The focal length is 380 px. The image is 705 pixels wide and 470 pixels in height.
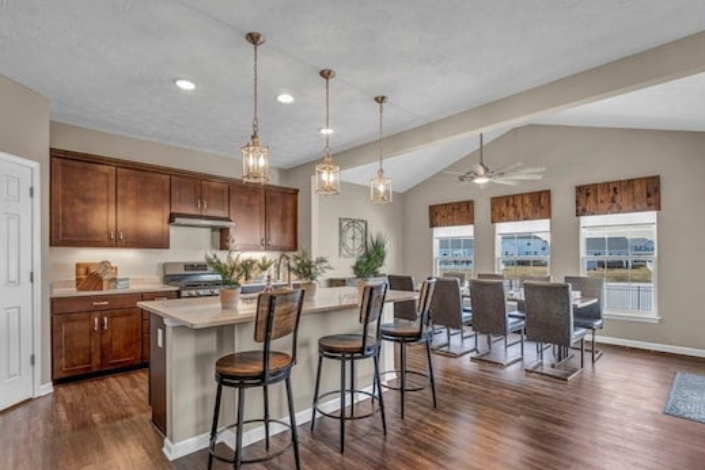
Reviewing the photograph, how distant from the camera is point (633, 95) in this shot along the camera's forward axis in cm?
410

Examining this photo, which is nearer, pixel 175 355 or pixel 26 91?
pixel 175 355

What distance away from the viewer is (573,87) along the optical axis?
11.1 ft

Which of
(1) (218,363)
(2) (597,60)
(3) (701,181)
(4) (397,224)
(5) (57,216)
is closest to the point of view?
(1) (218,363)

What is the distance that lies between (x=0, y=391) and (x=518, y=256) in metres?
6.86

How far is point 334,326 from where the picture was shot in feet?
10.6

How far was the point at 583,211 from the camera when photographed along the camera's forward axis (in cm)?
580

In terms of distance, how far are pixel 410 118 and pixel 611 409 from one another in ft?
11.1

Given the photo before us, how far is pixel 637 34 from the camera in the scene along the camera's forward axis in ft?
9.16

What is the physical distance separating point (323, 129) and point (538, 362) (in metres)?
3.78

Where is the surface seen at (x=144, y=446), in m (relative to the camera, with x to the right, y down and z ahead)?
(-1.42, 1.45, 2.48)

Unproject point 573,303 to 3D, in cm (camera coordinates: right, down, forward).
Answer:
(243, 77, 426)

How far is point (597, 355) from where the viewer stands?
4837 millimetres

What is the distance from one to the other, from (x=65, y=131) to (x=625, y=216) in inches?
286

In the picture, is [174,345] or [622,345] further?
[622,345]

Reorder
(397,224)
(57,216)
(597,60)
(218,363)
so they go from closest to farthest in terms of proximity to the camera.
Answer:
(218,363), (597,60), (57,216), (397,224)

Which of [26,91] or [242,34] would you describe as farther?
[26,91]

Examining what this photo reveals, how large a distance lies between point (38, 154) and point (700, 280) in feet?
24.6

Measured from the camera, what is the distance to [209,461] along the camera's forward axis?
2.19 m

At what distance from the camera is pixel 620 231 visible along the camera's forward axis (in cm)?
559

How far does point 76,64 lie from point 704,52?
4591 millimetres

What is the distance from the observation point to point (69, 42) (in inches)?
108

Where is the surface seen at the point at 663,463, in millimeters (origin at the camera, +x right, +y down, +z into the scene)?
(1929, 1428, 2369)
